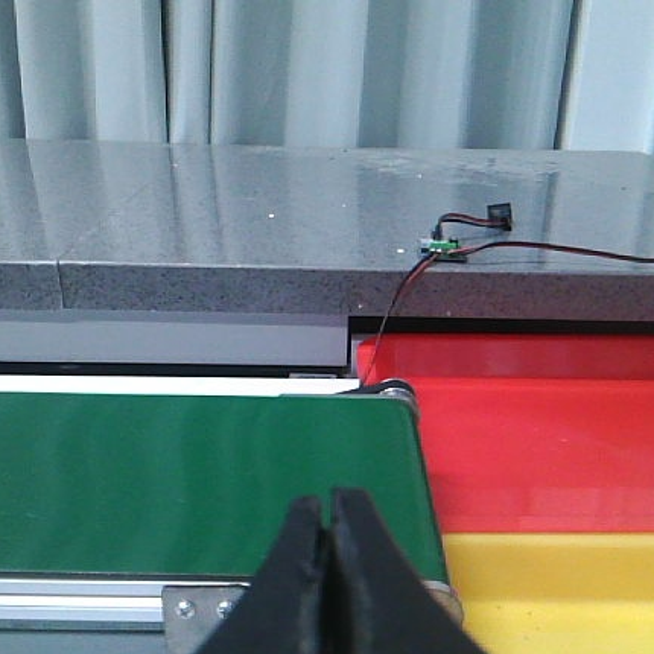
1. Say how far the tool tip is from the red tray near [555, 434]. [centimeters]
44.3 centimeters
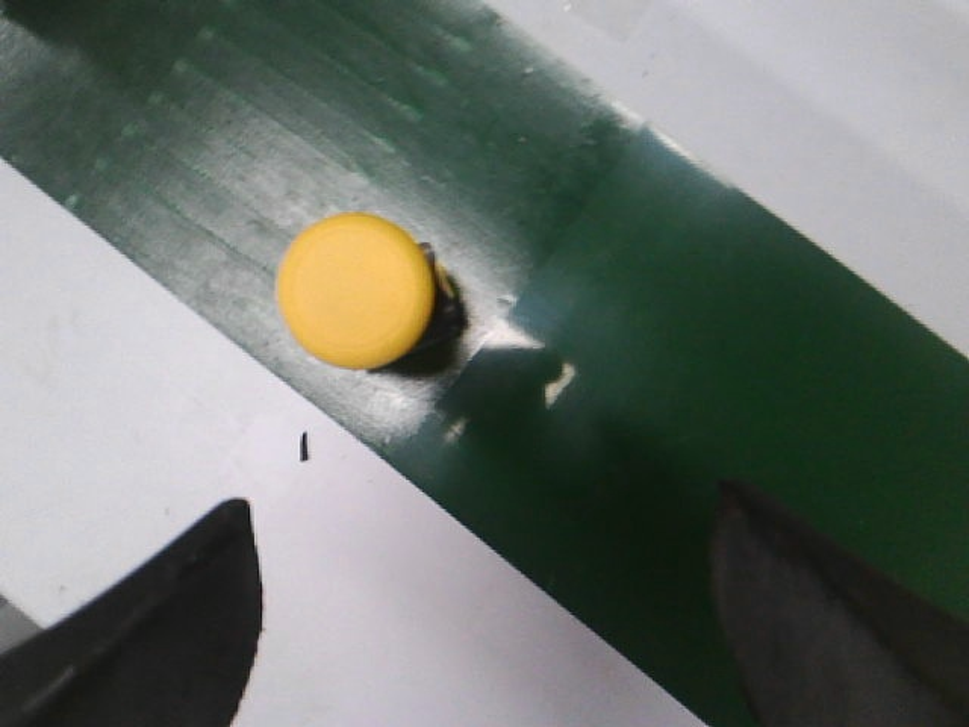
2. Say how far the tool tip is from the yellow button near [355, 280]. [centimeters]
6.6 centimeters
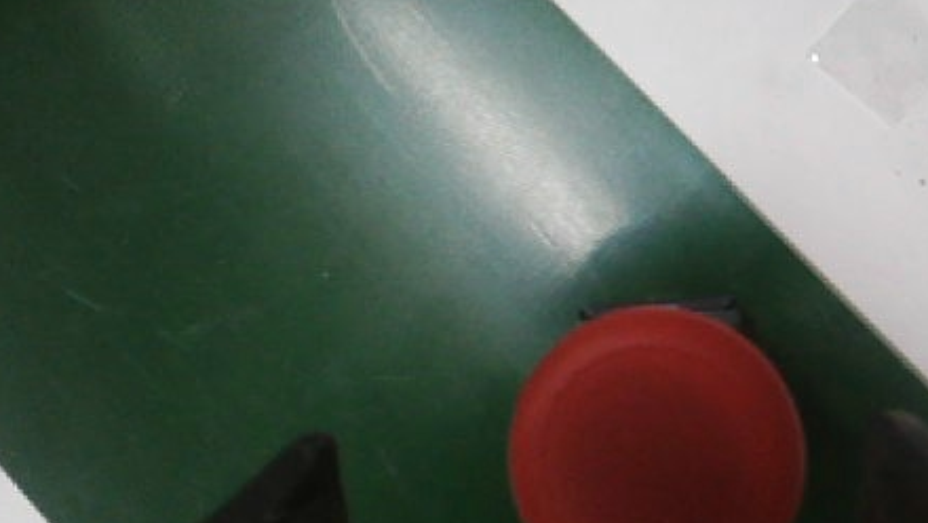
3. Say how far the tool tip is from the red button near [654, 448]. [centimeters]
1.6 centimeters
